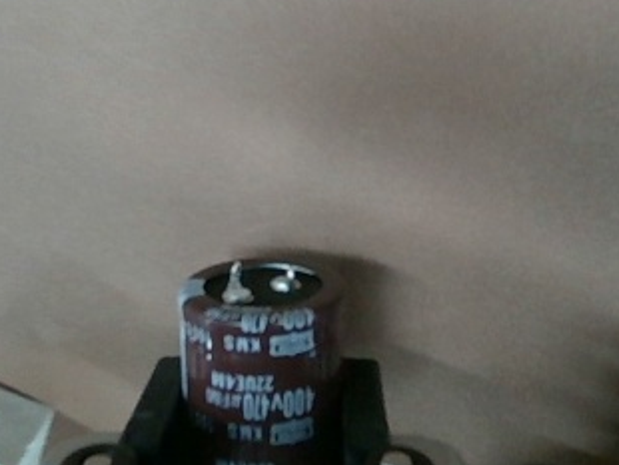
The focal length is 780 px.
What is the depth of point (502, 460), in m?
0.165
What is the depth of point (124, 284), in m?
0.172
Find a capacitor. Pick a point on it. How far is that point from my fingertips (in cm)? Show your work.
Where the fingertips would meet: at (265, 430), depth ≈ 16.4 cm
Capacitor: at (256, 420), depth ≈ 13.5 cm
Ahead = object depth − fingertip depth = 13.5 − 16.4 = -2.9 cm
Right of the fingertips ≈ 0.0 cm
Down from the fingertips ≈ -1.3 cm
Total distance = √(ahead² + right² + down²) = √((-2.9)² + 0.0² + (-1.3)²) = 3.2 cm
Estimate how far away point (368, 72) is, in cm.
15.4
